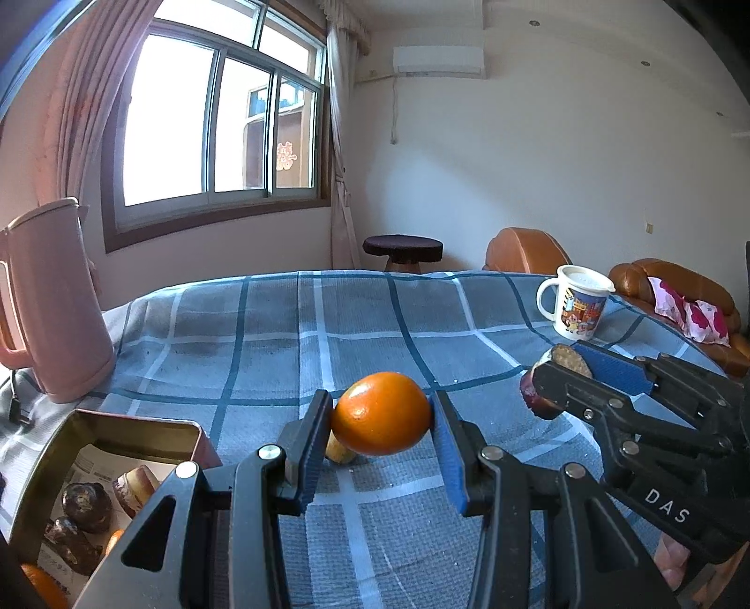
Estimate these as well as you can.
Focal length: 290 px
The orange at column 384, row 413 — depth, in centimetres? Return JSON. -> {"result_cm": 10.0}
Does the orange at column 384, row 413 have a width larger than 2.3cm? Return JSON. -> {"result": true}
